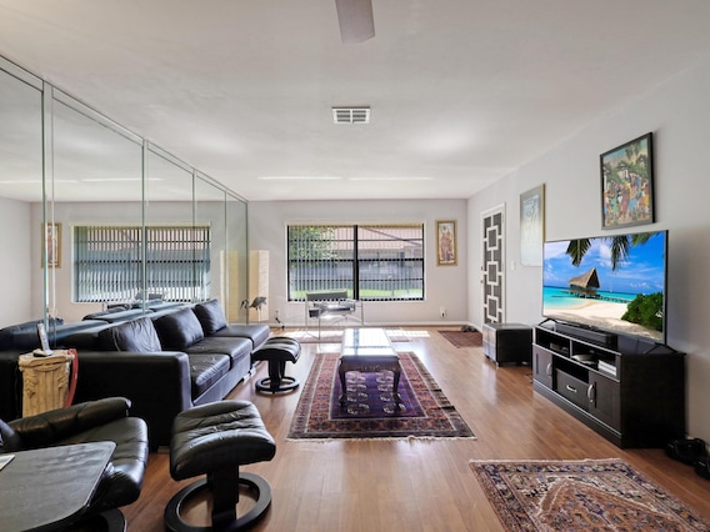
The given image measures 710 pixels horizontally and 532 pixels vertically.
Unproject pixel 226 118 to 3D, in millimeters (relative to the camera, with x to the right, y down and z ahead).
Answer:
(-1139, -1319, 3422)

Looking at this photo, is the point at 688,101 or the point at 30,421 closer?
the point at 30,421

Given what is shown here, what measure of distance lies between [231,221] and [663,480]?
642 cm

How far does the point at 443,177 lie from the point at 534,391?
3.30 meters

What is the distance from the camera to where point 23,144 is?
281 cm

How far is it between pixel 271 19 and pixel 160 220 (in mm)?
3033

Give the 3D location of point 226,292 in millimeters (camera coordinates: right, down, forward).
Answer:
(-2125, 446, 6386)

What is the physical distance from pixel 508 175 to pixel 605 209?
243cm

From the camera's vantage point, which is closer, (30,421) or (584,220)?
(30,421)

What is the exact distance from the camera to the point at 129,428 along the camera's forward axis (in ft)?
6.41

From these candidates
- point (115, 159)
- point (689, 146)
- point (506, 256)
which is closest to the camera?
point (689, 146)

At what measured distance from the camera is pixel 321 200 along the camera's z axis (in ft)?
25.0

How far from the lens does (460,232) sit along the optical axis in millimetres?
7700

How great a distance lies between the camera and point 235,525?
6.07ft

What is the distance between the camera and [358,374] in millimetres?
4391

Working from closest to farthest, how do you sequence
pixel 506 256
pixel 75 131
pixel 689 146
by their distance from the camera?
pixel 689 146, pixel 75 131, pixel 506 256

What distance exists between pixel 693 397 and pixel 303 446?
266 centimetres

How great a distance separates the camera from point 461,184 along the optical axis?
20.7ft

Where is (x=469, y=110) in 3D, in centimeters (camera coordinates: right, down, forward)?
(99, -134, 330)

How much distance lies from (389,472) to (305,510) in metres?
0.58

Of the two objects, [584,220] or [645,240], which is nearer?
[645,240]

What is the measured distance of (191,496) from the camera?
213 cm

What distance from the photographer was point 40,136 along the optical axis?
9.48ft
